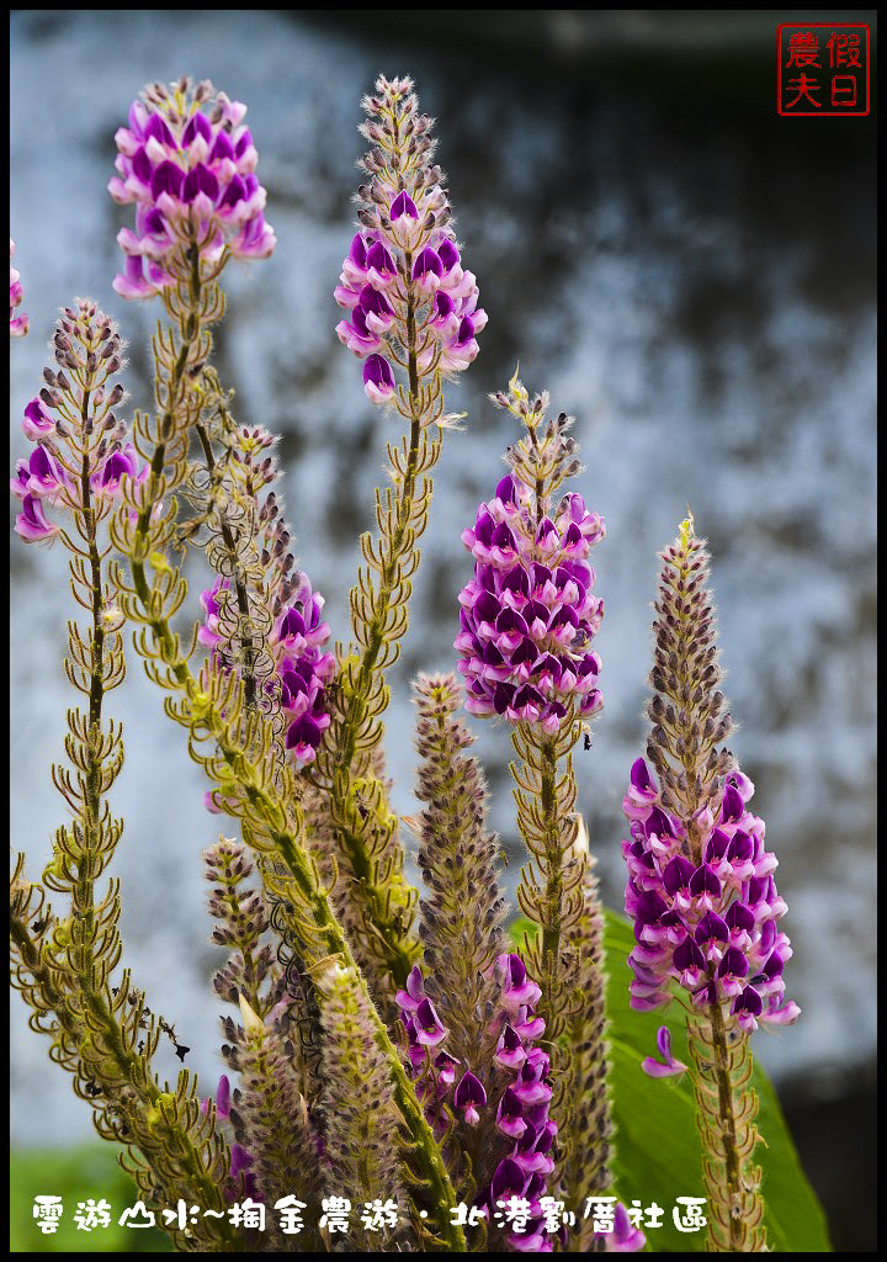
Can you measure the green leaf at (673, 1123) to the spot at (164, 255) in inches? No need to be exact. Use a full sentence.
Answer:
The distance of the green leaf at (673, 1123) from the spot at (164, 255) is about 10 inches.
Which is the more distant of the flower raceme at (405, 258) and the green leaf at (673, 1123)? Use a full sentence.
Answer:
Between the green leaf at (673, 1123) and the flower raceme at (405, 258), the one that lies farther from the camera is the green leaf.
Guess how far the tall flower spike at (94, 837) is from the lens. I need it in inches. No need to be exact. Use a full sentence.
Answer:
The distance from the camera to the tall flower spike at (94, 837) is 13 inches.
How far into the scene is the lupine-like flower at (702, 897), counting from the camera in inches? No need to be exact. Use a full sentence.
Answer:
From the lens, the lupine-like flower at (702, 897) is about 13 inches away.
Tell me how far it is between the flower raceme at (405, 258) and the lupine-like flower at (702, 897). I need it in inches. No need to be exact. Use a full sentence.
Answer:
A straight line from the flower raceme at (405, 258) to the lupine-like flower at (702, 897) would be 5 inches long.
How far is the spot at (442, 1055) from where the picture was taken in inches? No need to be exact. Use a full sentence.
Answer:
The range from the camera to the spot at (442, 1055) is 13 inches.
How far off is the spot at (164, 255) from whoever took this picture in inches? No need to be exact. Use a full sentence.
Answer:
Looking through the camera, the spot at (164, 255) is about 12 inches away.
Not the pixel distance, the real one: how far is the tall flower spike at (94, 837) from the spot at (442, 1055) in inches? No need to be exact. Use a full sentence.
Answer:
From the tall flower spike at (94, 837) to the spot at (442, 1055) it is 3 inches.
